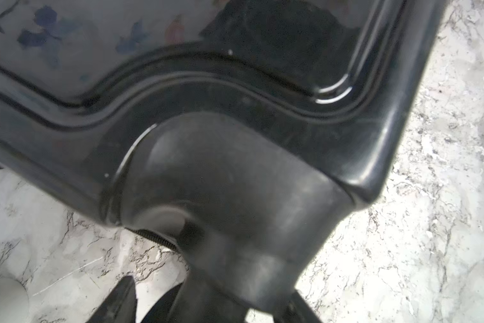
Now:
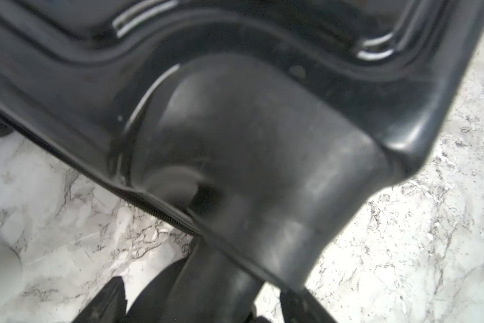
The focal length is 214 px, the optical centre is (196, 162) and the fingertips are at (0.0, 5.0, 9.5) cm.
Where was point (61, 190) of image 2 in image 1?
[63, 218]
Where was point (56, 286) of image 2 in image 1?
[63, 315]
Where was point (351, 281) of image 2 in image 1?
[355, 285]
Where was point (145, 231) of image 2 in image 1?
[148, 252]
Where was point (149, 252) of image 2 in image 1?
[153, 273]
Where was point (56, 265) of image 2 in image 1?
[62, 294]
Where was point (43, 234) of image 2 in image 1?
[48, 263]
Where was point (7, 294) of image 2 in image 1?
out of view
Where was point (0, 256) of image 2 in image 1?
[6, 289]
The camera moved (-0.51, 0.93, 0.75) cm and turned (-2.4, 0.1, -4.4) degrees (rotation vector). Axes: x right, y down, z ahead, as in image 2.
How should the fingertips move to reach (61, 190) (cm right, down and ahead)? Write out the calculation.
In image 1: (63, 218)
Lens distortion: small
Corrected for the turn = (63, 218) rotated by (2.4, -0.1, 4.4) degrees = (60, 198)
Disparity in y = 198 - 190 = 8 px, too small to triangulate
Depth by eye: about 26.9 cm
Right of the camera: about -17.1 cm
Down from the camera: about 3.2 cm
From the fingertips = (right, down, depth) - fingertips = (-17.1, 3.2, 26.9) - (0.0, 5.0, 9.5) = (-17.1, -1.8, 17.4) cm
Between the fingers? no
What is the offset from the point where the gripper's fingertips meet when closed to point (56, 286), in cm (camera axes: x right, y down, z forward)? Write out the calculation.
In image 1: (63, 315)
Lens distortion: small
Corrected for the turn = (63, 315) rotated by (2.4, -0.1, 4.4) degrees = (55, 292)
Disparity in y = 292 - 286 = 6 px, too small to triangulate
Depth by eye: about 25.1 cm
Right of the camera: about -16.5 cm
Down from the camera: about 13.6 cm
From the fingertips = (right, down, depth) - fingertips = (-16.5, 13.6, 25.1) - (0.0, 5.0, 9.5) = (-16.5, 8.6, 15.6) cm
Between the fingers? no
